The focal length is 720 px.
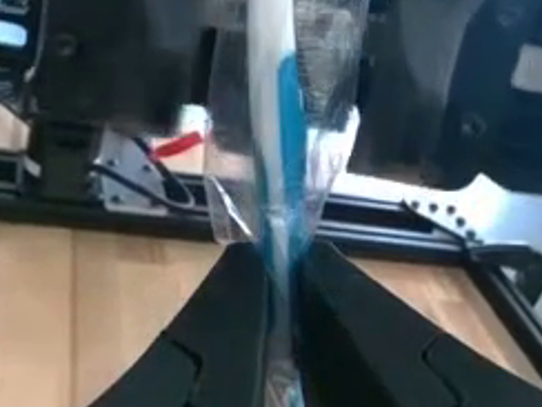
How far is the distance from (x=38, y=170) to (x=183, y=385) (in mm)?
489

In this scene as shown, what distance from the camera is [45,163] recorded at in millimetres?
519

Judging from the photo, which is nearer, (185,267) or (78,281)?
(78,281)

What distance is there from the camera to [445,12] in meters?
0.148

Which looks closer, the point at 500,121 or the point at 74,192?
the point at 500,121

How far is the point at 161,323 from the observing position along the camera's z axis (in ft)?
1.593

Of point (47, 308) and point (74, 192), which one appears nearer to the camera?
point (47, 308)

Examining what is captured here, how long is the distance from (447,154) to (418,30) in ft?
0.092

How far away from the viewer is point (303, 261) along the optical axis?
0.098 meters

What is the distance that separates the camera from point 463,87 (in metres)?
0.154

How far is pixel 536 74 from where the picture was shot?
15.8cm

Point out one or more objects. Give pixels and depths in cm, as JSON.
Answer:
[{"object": "wrapped toothbrush", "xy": [283, 98], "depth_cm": 10.2}]

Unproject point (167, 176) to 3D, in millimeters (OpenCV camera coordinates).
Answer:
(-86, -23, 593)

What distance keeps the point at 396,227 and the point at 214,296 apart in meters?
0.588

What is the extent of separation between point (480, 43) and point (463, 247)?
523mm

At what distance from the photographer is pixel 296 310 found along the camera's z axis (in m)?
0.098

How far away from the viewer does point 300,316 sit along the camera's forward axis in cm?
9.4

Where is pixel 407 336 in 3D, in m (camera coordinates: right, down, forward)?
(0.014, 0.013, 0.075)
